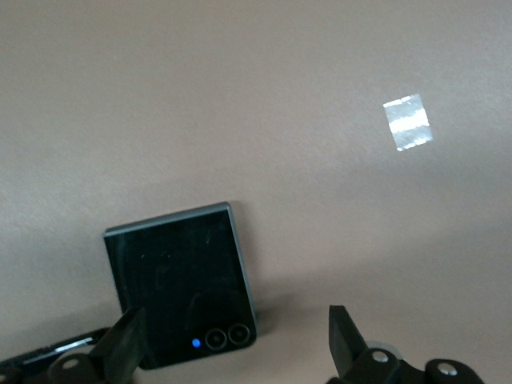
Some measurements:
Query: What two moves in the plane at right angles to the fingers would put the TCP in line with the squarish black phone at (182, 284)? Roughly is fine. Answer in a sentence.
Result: In the wrist camera view, aligning the jaws with the squarish black phone at (182, 284) takes a move of 3cm to the left and 1cm up.
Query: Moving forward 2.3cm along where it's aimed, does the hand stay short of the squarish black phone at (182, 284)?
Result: no
